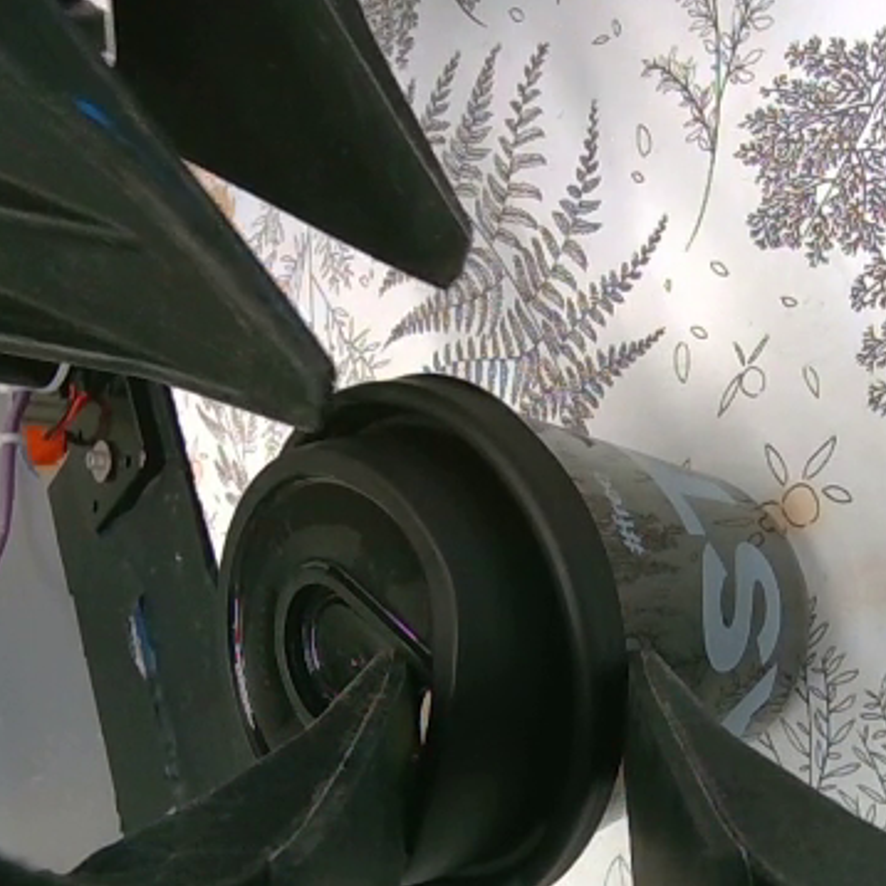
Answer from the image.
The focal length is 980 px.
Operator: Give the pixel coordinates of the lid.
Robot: (528, 590)
